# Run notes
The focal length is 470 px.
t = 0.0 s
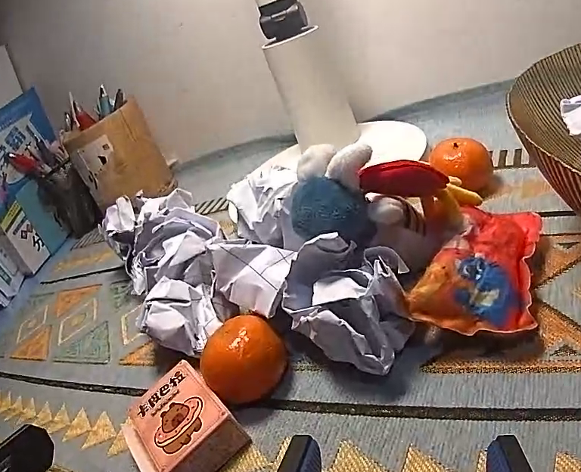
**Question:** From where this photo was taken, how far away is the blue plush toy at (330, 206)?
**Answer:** 7.5 inches

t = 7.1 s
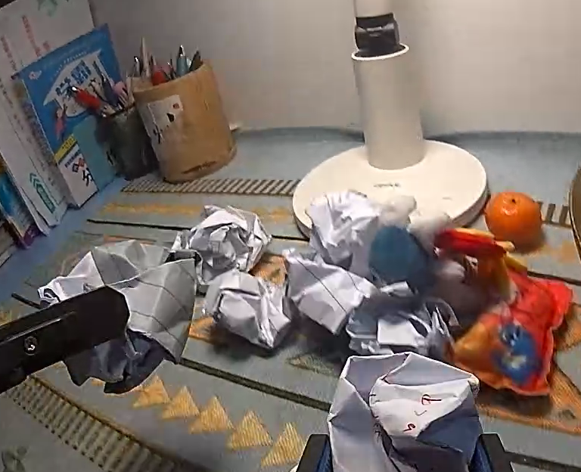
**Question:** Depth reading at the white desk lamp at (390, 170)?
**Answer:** 15.0 inches

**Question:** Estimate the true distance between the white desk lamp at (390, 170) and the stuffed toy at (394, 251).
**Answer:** 7.1 inches

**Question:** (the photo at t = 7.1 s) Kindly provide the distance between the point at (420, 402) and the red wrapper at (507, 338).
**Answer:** 4.5 inches

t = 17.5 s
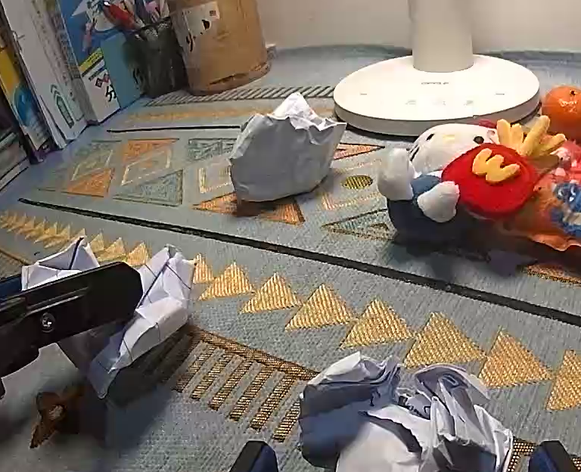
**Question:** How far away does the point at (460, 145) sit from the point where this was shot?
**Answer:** 8.0 inches

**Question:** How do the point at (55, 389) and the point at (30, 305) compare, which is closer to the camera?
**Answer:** The point at (30, 305)

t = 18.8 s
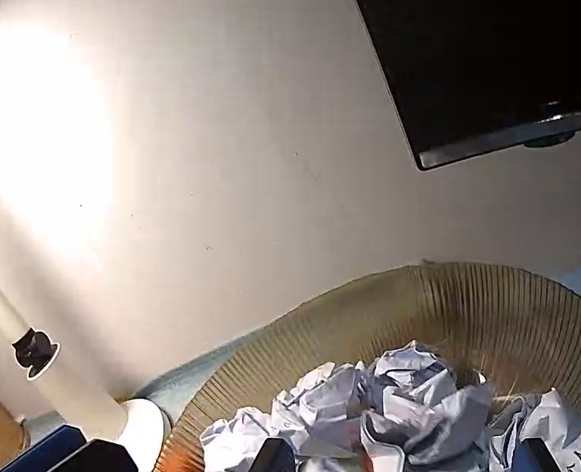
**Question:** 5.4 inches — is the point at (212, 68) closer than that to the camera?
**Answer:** No

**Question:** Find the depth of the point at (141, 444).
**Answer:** 14.5 inches

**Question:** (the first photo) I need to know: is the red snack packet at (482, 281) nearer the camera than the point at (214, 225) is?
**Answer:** Yes

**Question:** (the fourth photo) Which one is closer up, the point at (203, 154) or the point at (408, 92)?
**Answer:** The point at (408, 92)

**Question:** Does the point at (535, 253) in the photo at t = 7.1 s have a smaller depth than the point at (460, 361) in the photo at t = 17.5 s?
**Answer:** No

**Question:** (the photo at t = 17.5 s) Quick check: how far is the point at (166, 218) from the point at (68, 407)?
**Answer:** 5.5 inches

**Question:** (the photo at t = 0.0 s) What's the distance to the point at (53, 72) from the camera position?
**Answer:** 21.5 inches

